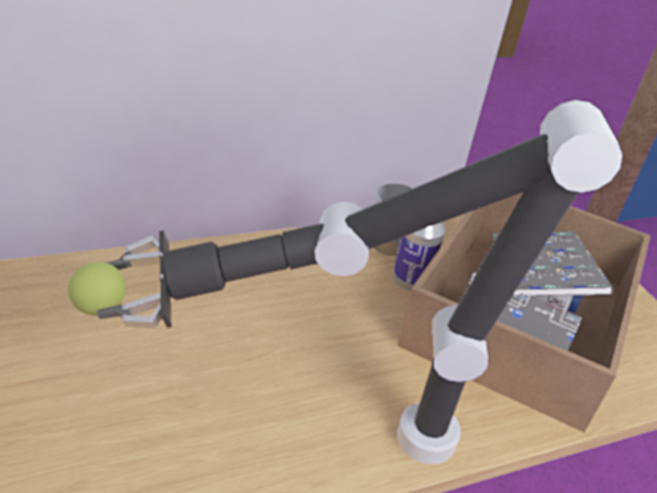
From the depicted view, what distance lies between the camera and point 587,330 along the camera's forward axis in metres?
1.124

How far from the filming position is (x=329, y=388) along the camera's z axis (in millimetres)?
959

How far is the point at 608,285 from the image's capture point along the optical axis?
3.266 ft

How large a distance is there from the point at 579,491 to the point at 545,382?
87.2 centimetres

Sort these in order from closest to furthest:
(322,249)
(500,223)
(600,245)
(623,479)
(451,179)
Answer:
(451,179) < (322,249) < (600,245) < (500,223) < (623,479)

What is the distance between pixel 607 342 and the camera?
104.9 cm

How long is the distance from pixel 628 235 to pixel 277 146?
2.581ft

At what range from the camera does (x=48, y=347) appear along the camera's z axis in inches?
37.75

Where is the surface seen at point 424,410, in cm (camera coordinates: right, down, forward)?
(12.2, 20.9, 84.9)

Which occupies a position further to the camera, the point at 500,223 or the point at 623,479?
the point at 623,479

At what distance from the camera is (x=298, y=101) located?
1.505m

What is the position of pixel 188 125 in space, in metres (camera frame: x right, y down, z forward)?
(-0.299, -0.260, 1.450)

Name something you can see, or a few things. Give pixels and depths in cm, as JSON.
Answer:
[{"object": "book", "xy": [563, 269], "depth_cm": 105.2}]

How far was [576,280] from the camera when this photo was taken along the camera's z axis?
1017 mm

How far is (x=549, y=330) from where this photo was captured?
982 millimetres

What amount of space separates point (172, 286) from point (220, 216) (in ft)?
2.855

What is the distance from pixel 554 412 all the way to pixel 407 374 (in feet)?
0.718
